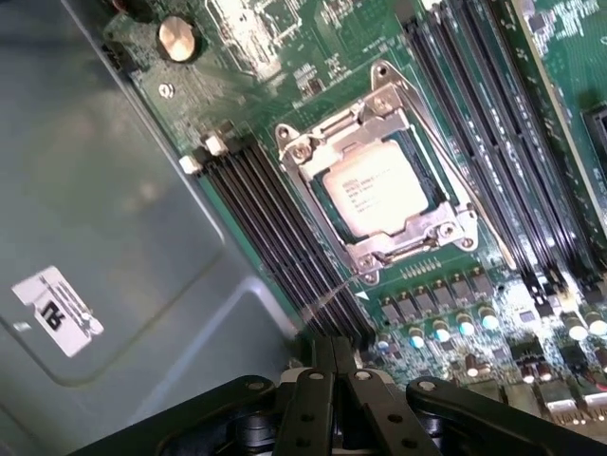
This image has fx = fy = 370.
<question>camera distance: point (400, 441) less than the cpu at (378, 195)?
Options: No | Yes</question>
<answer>Yes</answer>
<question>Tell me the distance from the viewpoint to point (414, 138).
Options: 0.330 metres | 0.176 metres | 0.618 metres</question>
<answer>0.176 metres</answer>
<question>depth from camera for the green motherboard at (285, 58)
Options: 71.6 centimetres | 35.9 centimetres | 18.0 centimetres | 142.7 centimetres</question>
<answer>18.0 centimetres</answer>
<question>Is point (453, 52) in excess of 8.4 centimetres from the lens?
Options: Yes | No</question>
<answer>Yes</answer>
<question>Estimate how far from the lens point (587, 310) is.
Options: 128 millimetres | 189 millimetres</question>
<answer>189 millimetres</answer>
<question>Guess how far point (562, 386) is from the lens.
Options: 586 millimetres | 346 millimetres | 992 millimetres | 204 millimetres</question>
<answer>204 millimetres</answer>
